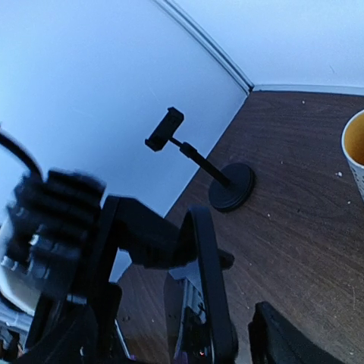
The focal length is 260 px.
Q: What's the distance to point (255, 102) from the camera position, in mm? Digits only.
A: 633
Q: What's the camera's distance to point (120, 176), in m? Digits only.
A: 0.645
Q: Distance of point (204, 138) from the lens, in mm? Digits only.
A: 720
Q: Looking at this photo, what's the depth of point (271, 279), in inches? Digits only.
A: 14.2
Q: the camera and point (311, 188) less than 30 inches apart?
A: Yes
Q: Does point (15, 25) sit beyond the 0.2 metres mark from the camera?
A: Yes
